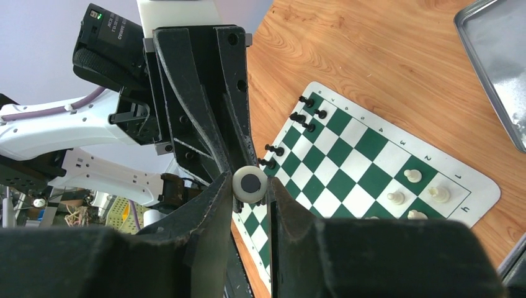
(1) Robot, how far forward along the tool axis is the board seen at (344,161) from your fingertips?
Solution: 162 mm or so.
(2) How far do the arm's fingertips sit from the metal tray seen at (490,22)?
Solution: My estimate: 352 mm.
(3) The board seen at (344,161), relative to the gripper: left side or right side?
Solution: My answer: right.
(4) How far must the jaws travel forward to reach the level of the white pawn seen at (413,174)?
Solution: About 98 mm, forward only.
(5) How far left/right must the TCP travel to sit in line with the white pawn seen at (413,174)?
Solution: Looks like 189 mm to the right.
